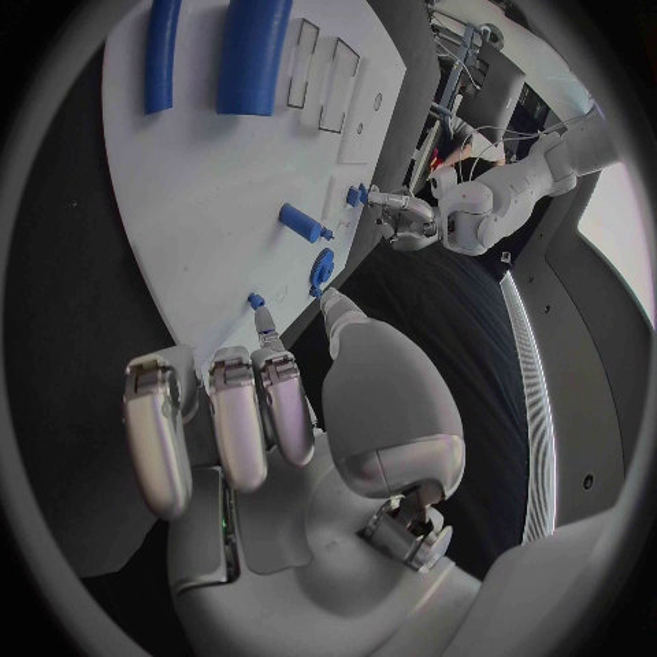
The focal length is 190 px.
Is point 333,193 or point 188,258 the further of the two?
point 333,193

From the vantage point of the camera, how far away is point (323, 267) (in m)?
0.310

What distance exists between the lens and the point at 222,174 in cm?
9.8

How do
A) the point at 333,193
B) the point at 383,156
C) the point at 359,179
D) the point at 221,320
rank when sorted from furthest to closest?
the point at 383,156
the point at 359,179
the point at 333,193
the point at 221,320

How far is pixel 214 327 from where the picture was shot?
0.491 ft

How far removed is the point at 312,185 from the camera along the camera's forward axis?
18.7 centimetres

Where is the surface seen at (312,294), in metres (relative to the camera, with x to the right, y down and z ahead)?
(-0.019, -0.049, 0.348)

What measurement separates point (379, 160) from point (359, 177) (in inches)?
4.88

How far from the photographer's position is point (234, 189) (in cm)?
11.1

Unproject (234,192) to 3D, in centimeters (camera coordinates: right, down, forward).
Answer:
(-6.4, -7.8, 11.2)

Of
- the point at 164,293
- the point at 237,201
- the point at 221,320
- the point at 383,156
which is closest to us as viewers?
the point at 164,293

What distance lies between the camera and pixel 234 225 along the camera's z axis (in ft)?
0.396

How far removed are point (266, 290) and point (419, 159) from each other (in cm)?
179.0

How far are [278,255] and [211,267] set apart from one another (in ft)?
0.257

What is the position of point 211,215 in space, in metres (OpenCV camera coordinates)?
(-0.075, -0.060, 0.103)

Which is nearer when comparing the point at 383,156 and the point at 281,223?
the point at 281,223

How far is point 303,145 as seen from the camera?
14.2cm

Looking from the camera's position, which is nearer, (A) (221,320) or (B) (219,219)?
(B) (219,219)

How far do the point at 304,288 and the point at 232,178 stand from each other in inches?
8.43

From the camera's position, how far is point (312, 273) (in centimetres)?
30.4

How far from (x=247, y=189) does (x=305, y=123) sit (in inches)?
3.00

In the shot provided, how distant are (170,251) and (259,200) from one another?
0.074 meters

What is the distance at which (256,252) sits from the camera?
154mm
